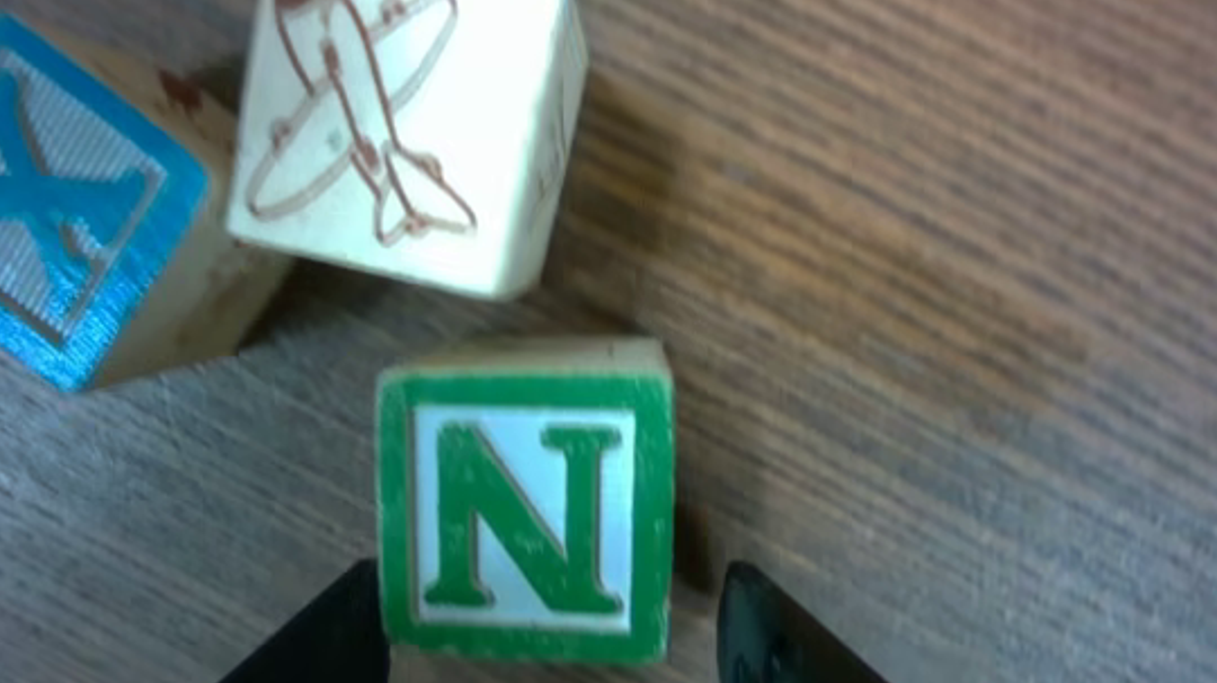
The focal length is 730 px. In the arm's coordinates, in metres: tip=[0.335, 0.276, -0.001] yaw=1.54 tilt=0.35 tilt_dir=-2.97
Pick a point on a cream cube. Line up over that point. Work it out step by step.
Cream cube: pixel (420, 55)
Going straight down, the gripper lands at: (554, 595)
Error right in the image ≈ -0.011 m
Error up in the image ≈ 0.063 m
Image right, in the arm's axes = (cos(yaw), sin(yaw)) = (cos(1.54), sin(1.54)) = (0.031, 1.000)
Image up, in the arm's axes = (-sin(yaw), cos(yaw)) = (-1.000, 0.031)
Move = error right · image right + error up · image up = -0.011 · (0.031, 1.000) + 0.063 · (-1.000, 0.031) = (-0.063, -0.009) m
Goal = tip + move = (0.335, 0.276) + (-0.063, -0.009) = (0.272, 0.267) m
Distance to move = √((-0.063)² + (-0.009)²) = 0.064 m
Already lined up (within 0.02 m)? 0.064 ≥ 0.02, so no
